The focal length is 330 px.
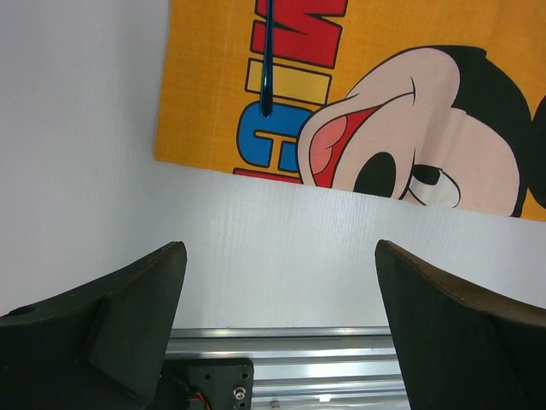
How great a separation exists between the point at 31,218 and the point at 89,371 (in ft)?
0.92

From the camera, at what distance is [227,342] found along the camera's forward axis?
1.180 ft

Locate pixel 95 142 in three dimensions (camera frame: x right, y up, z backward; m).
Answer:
(-0.155, 0.054, -0.281)

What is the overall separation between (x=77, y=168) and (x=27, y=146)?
4.1cm

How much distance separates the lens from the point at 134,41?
26.3 centimetres

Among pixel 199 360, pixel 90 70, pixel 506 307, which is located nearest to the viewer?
pixel 506 307

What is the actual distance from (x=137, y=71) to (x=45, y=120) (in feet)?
0.28

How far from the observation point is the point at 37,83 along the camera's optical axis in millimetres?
262

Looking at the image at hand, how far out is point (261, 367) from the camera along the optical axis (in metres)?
0.37

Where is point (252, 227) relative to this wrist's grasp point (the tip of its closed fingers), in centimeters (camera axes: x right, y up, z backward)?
(-2.5, -0.2, -17.5)

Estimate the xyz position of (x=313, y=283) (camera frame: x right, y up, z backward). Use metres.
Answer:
(0.038, -0.082, -0.354)

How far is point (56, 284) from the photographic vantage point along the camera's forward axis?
313 mm

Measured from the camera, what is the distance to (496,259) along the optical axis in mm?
380

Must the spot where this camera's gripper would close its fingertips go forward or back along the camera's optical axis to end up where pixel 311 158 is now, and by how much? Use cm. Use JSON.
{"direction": "forward", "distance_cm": 16.2}

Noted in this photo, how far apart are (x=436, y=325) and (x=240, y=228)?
0.807ft

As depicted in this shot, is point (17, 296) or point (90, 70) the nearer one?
point (90, 70)

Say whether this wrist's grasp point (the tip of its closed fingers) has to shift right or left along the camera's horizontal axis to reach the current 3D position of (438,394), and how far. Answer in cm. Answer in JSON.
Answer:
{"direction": "right", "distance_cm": 4.3}

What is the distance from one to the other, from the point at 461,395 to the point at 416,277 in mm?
34

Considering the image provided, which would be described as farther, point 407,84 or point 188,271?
point 188,271

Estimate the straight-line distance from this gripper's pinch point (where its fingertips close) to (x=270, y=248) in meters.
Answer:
0.19

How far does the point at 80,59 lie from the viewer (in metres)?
0.26

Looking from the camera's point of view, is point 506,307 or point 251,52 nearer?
point 506,307

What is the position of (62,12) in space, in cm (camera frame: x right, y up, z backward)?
(-16.3, 14.7, -25.0)

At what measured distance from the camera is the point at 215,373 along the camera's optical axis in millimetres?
361

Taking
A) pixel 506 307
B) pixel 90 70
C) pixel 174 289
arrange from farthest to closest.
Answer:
pixel 90 70, pixel 174 289, pixel 506 307

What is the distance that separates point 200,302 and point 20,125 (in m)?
0.22

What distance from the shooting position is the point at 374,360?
0.40 meters
